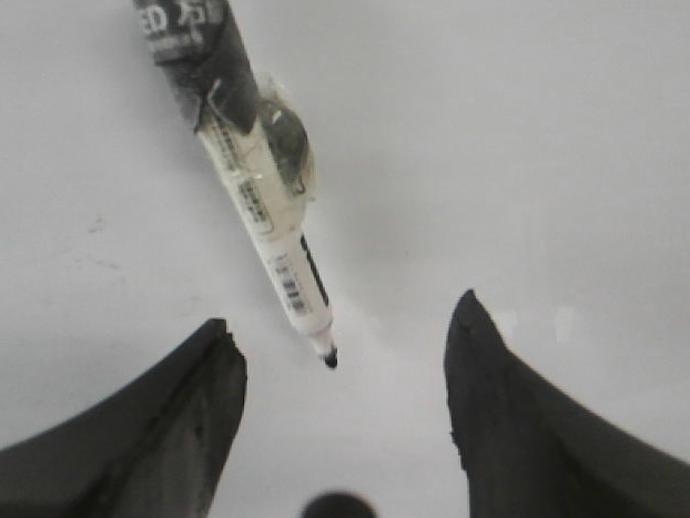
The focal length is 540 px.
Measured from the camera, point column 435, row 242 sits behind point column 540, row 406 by 10.5 cm.
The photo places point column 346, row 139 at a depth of 16.5 cm.
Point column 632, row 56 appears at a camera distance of 15.8 cm.
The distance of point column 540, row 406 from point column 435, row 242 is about 10.8 cm.
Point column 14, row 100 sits 15.2 cm from the camera.
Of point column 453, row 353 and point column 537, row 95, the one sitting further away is point column 537, row 95.
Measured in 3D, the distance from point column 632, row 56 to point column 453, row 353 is 10.7 cm.
